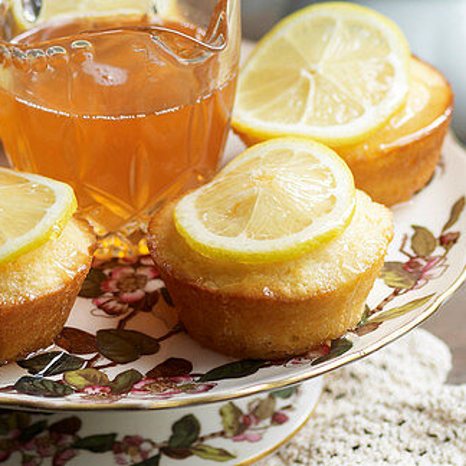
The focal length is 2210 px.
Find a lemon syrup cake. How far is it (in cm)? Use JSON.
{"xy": [272, 250], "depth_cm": 61.8}
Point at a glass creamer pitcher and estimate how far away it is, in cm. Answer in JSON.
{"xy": [104, 72], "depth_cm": 68.5}
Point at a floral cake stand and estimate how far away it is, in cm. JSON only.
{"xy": [111, 347], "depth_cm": 63.9}
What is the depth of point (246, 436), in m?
0.679
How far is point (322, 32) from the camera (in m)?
0.729
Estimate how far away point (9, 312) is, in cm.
61.3
